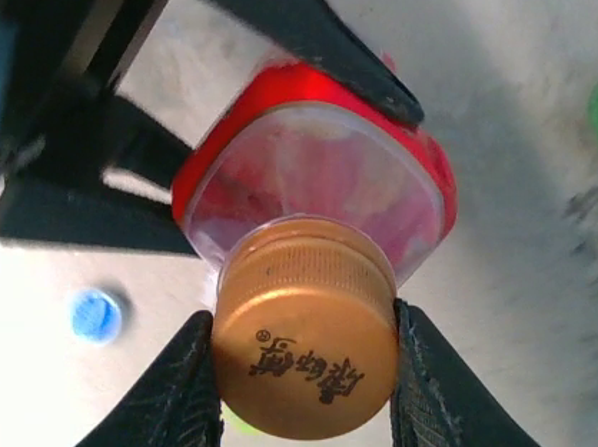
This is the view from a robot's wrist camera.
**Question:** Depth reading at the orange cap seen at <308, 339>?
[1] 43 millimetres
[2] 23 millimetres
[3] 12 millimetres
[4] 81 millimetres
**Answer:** 4

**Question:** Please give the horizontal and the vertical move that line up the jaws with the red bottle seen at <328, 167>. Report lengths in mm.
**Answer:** right by 4 millimetres / up by 14 millimetres

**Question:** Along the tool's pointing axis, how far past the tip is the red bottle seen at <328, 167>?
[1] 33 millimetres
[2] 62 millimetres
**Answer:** 1

